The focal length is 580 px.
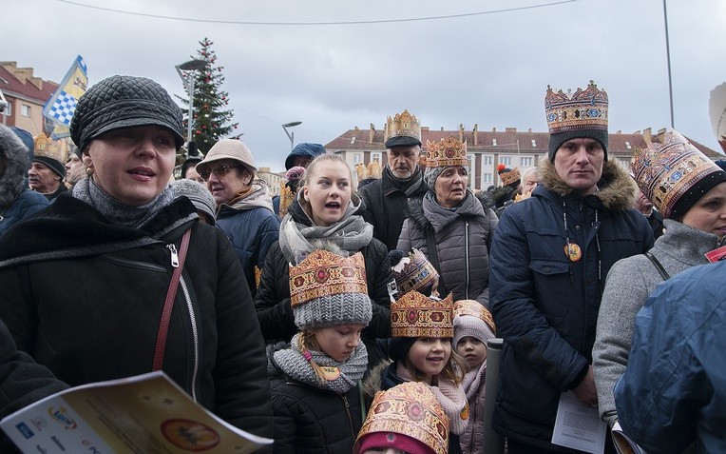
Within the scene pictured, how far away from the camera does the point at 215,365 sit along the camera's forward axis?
2.00 metres

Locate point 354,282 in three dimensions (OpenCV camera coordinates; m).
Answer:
(-0.04, 0.29, 3.12)

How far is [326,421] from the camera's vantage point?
2908 mm

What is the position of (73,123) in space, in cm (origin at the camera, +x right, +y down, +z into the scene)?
(-93, -33, 189)

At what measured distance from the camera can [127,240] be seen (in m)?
1.81

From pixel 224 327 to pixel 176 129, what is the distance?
2.25ft

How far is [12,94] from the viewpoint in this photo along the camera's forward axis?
4525 centimetres

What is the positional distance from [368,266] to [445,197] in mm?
1534

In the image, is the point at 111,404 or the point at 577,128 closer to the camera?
the point at 111,404

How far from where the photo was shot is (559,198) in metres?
3.27

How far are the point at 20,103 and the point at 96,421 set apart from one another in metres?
53.9

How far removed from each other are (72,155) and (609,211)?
6318 millimetres

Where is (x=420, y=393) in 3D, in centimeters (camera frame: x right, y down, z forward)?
(30, 86, 302)

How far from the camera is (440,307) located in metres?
3.67

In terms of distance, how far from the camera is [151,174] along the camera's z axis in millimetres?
1900

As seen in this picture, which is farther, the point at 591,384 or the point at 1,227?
the point at 1,227

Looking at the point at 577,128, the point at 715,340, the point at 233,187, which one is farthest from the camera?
the point at 233,187

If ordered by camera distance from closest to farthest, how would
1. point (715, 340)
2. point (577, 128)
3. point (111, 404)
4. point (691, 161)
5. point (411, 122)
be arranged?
point (111, 404)
point (715, 340)
point (691, 161)
point (577, 128)
point (411, 122)

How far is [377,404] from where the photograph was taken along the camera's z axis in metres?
2.92

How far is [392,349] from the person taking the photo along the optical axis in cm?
376

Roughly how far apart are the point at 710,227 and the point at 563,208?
756 millimetres

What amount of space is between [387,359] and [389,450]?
1054 mm

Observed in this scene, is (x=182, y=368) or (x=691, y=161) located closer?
(x=182, y=368)
